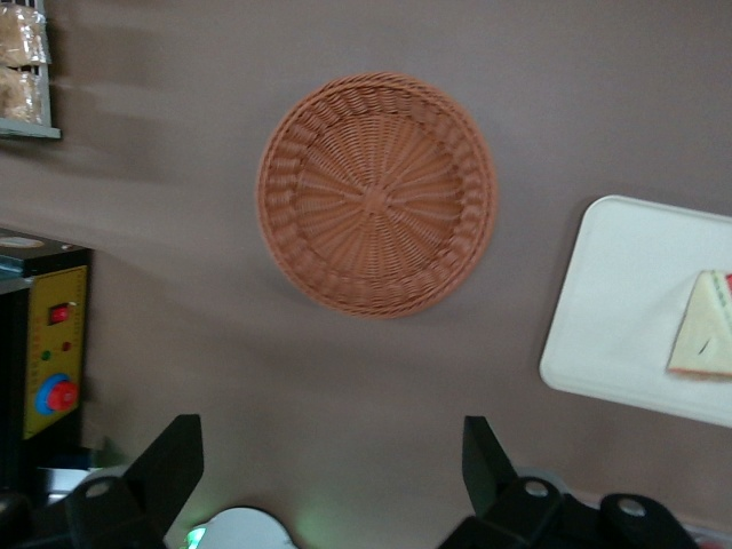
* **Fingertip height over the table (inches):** 17.6
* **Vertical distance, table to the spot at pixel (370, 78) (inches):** 2.0
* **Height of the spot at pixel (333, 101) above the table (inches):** 1.5
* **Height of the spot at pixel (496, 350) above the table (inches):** 0.0
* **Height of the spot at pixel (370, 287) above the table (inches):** 0.8
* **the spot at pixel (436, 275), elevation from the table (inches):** 1.1
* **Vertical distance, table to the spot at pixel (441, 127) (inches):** 1.1
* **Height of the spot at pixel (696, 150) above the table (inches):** 0.0
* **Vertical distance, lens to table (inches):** 23.4
